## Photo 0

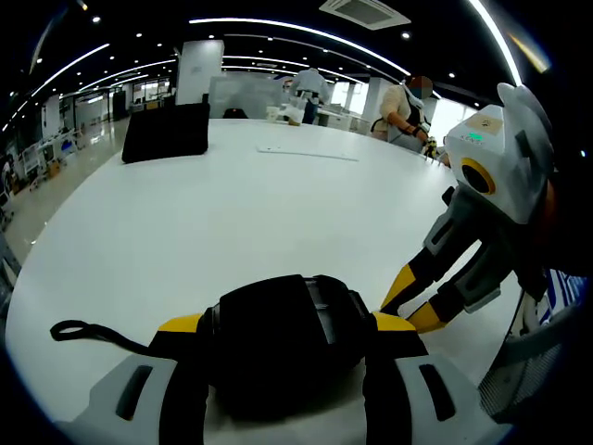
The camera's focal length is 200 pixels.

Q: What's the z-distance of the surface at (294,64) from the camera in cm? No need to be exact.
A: Roughly 453 cm.
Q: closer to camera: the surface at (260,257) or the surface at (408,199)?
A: Should be the surface at (260,257).
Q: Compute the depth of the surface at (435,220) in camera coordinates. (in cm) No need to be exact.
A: About 36 cm from the camera.
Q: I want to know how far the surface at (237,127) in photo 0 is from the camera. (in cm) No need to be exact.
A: I'd estimate 75 cm.
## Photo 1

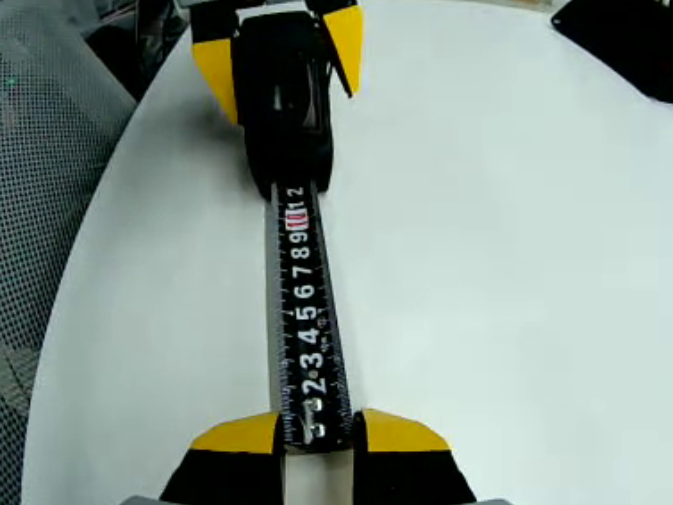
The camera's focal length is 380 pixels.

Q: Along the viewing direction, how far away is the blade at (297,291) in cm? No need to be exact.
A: The depth is 15 cm.
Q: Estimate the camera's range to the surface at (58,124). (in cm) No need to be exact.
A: Estimated at 23 cm.
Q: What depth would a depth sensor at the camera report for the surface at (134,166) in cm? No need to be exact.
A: Maybe 22 cm.
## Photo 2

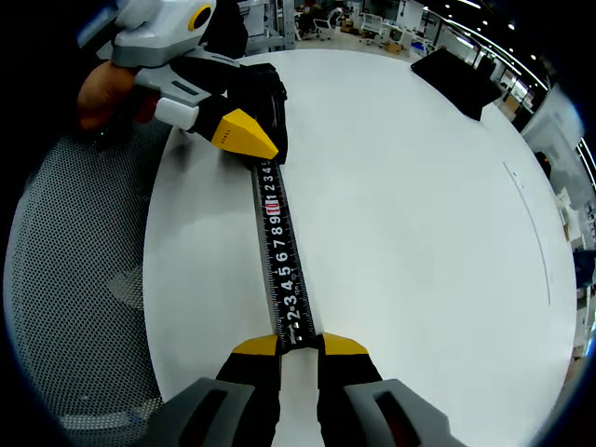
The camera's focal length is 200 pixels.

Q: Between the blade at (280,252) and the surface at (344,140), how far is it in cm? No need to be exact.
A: They're about 14 cm apart.
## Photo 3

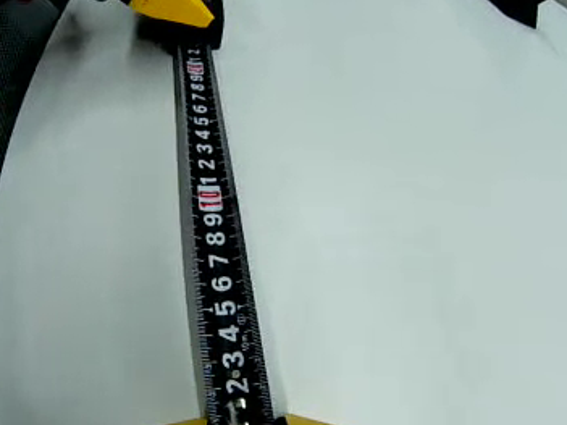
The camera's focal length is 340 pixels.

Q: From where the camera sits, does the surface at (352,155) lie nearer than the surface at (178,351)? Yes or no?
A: No
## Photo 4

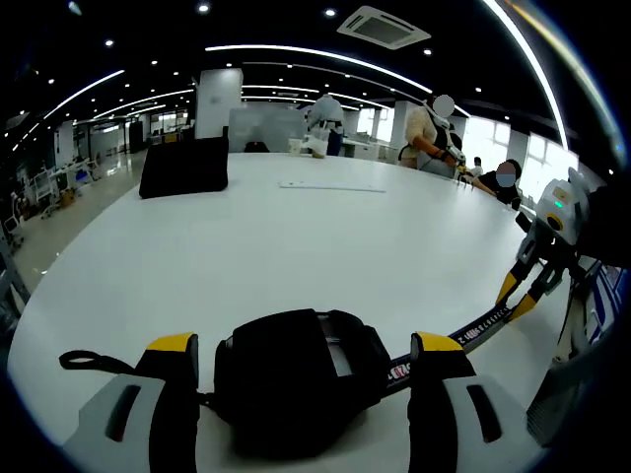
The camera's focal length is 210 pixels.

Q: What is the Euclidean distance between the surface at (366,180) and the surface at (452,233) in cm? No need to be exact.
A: It comes to 37 cm.
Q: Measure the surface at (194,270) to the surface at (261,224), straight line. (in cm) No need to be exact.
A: Around 14 cm, point to point.
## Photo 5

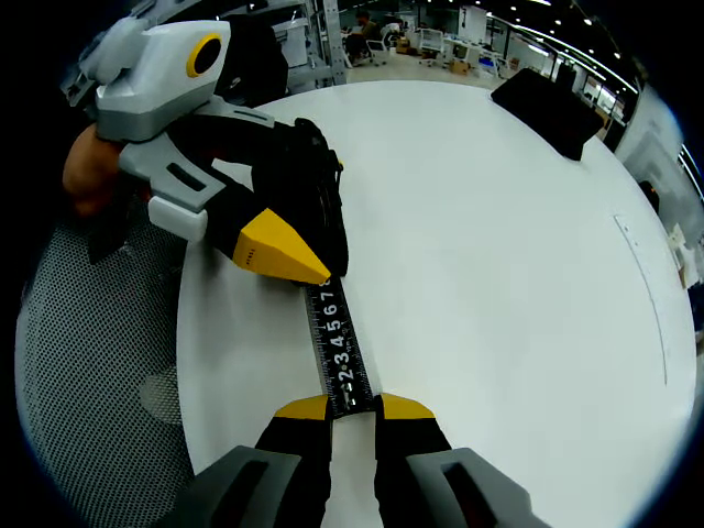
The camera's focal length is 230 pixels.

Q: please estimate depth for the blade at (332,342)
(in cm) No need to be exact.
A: Its depth is about 12 cm.
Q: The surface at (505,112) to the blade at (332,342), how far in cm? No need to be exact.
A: ~47 cm
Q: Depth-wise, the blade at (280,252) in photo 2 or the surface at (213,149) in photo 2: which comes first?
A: The blade at (280,252) in photo 2.
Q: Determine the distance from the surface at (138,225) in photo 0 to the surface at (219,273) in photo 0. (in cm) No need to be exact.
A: Around 15 cm.
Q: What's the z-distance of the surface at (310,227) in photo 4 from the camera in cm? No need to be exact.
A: Looks like 34 cm.
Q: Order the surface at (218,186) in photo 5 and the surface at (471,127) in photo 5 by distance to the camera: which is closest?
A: the surface at (218,186) in photo 5
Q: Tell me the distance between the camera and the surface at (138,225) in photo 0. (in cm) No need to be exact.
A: Approximately 21 cm.
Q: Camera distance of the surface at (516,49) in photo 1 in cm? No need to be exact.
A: Depth: 34 cm.
